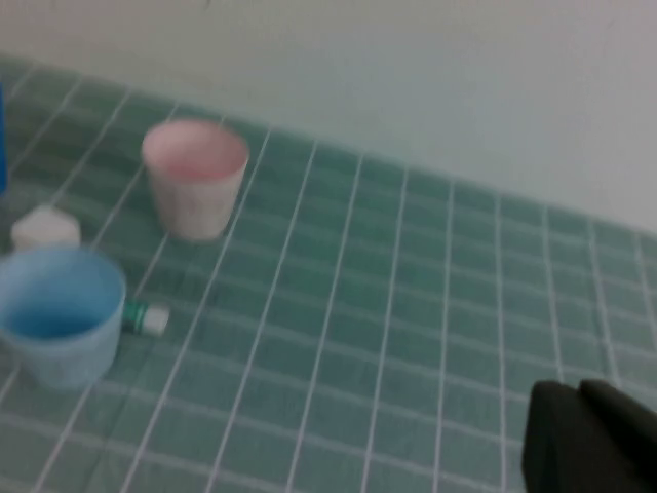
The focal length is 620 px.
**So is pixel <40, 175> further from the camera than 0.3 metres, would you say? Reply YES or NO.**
YES.

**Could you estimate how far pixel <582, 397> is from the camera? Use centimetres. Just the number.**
10.4

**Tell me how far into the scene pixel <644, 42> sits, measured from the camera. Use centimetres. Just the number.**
52.5

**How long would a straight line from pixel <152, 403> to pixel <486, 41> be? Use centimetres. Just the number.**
41.0

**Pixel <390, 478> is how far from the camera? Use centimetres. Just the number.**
42.5

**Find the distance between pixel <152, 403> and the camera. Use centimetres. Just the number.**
42.1

